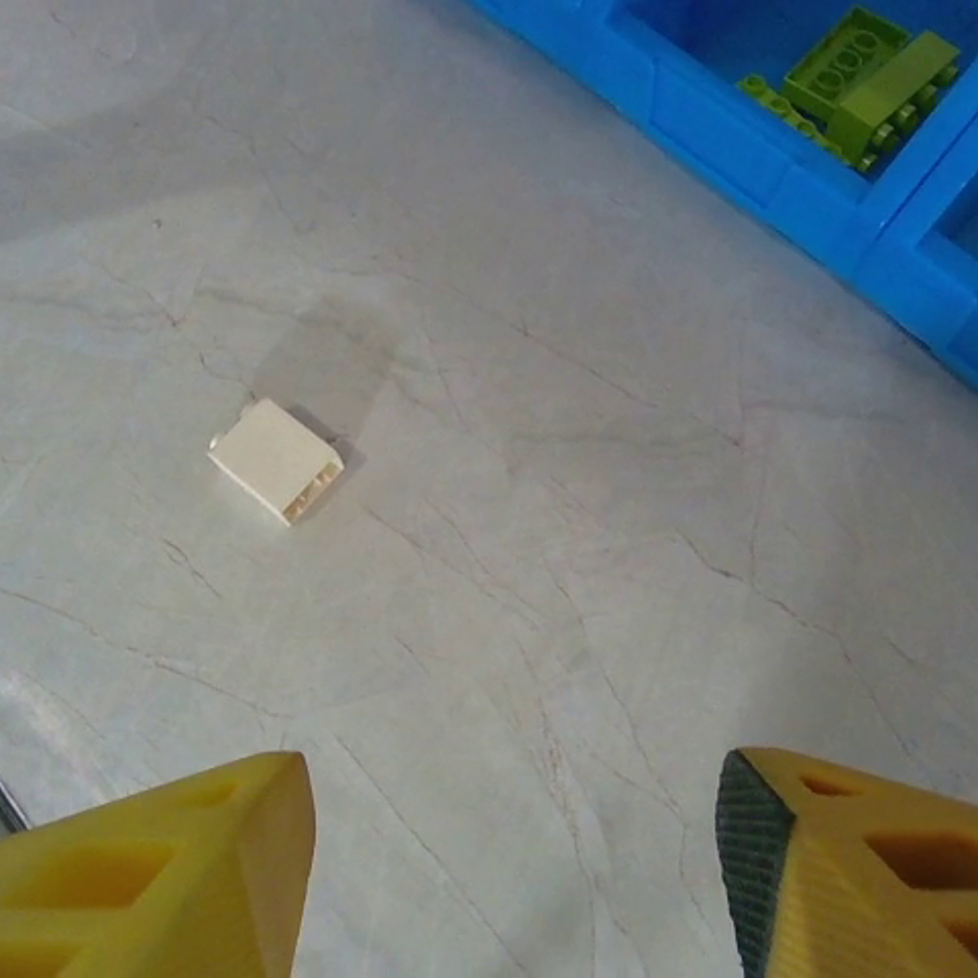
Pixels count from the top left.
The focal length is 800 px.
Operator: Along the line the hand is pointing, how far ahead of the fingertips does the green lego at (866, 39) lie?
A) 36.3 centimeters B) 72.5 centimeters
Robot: A
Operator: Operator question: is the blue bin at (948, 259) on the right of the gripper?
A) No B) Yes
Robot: B
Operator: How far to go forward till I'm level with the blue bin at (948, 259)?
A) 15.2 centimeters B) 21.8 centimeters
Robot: B
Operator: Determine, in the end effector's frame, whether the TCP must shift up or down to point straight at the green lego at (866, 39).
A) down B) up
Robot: B
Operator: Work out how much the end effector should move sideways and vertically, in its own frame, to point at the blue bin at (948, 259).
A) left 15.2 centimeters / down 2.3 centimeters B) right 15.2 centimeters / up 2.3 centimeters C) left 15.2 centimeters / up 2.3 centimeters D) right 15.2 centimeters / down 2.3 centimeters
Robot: B
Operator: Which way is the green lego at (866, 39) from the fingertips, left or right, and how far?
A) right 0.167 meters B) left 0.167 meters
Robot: A
